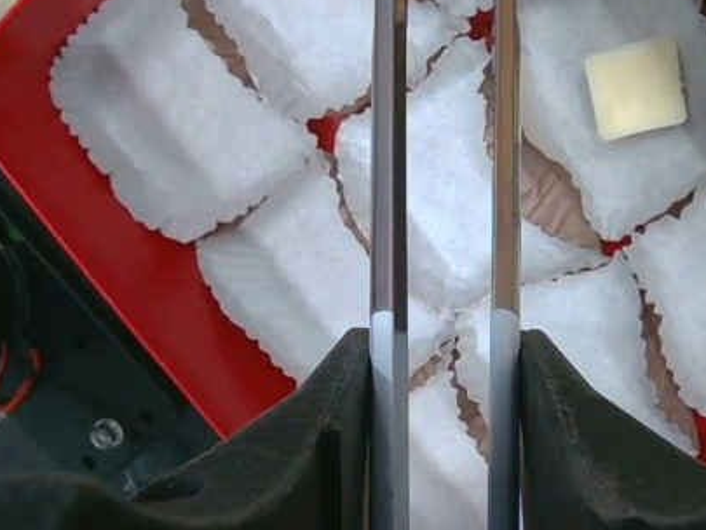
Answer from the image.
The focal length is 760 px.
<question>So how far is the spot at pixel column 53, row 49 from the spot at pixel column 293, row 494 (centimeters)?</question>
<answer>About 24.1 centimeters.</answer>
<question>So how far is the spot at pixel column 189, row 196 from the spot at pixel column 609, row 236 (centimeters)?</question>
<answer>About 15.0 centimeters.</answer>
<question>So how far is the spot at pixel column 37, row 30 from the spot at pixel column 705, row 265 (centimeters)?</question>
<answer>About 22.4 centimeters.</answer>
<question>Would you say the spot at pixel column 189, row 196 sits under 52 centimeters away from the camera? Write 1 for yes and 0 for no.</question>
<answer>1</answer>
